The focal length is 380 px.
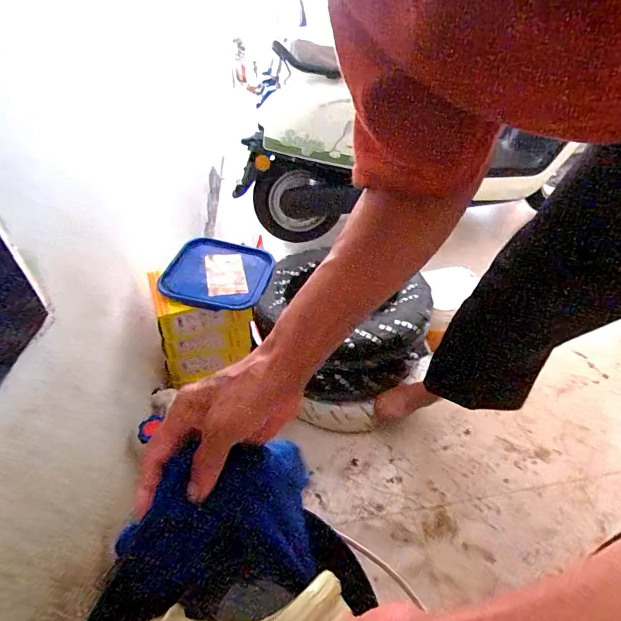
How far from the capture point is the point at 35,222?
0.515 meters

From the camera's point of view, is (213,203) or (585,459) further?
(213,203)

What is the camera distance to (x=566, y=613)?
176 millimetres

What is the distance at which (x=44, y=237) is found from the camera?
0.515 m

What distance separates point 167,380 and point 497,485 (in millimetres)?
760

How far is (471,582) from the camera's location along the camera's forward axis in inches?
28.54

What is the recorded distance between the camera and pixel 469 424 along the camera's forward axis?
3.153 ft

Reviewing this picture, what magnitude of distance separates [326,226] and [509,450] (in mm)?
1108

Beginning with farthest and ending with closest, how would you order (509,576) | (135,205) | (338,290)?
(135,205), (509,576), (338,290)

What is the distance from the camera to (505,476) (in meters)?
0.852

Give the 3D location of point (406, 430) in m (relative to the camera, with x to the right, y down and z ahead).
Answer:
(0.237, 0.297, 0.943)

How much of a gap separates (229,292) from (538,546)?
772 mm

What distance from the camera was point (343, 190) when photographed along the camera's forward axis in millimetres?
1623

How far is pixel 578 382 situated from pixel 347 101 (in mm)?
1113

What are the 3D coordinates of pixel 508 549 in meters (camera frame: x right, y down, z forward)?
(0.387, 0.466, 0.749)

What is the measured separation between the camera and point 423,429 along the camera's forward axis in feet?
3.100

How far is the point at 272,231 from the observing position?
1.565 metres

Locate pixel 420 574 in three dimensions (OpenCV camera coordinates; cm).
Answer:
(20.8, 50.0, 72.7)

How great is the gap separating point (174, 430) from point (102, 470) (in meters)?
0.456

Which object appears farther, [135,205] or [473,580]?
[135,205]

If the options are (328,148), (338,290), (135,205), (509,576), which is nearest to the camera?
(338,290)

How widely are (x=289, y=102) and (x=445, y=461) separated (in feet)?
4.017
